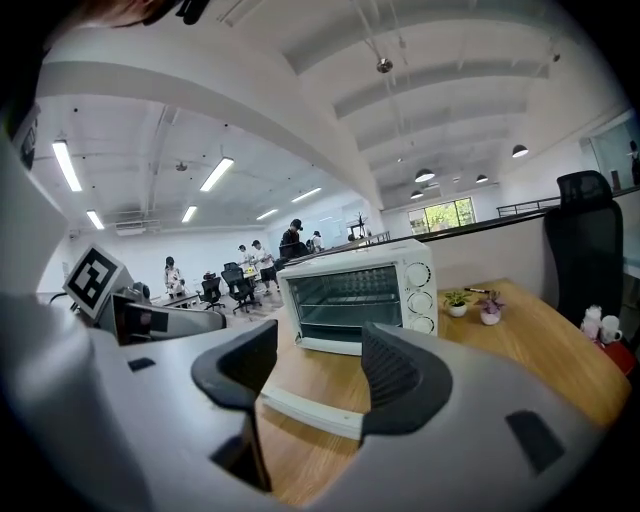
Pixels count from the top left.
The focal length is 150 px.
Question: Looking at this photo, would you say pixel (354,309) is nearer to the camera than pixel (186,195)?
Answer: yes

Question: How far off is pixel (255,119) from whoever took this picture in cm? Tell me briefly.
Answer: I'd estimate 91.0 centimeters.

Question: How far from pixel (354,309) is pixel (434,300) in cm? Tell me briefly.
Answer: Roughly 28.5 centimeters.

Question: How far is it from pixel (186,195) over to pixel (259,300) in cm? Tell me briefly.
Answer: Best guess: 378.1 centimeters.

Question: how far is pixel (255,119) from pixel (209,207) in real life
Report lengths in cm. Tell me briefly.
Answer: Around 513.0 centimeters.

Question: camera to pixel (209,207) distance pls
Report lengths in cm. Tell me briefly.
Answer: The depth is 466.0 centimeters.

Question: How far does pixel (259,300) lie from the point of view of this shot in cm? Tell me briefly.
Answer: Approximately 369.8 centimeters.

